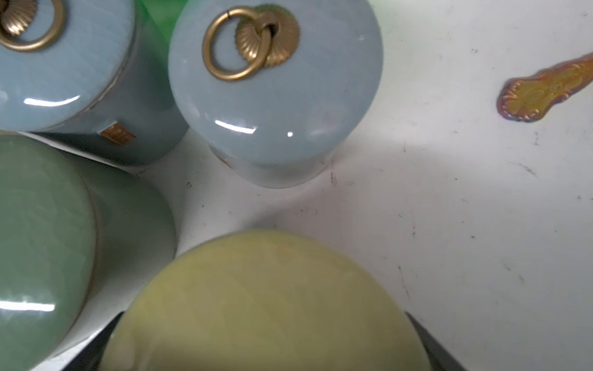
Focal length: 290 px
point [17, 275] distance from viewpoint - 3.3 inches
point [44, 11] minus point [390, 353] depth - 0.9 inches
camera-nearest of point [23, 231] and point [544, 0] - Point [23, 231]
camera depth of point [292, 57] - 3.8 inches
dist point [23, 231] to point [466, 184] - 8.5 inches
depth of point [466, 184] - 7.5 inches
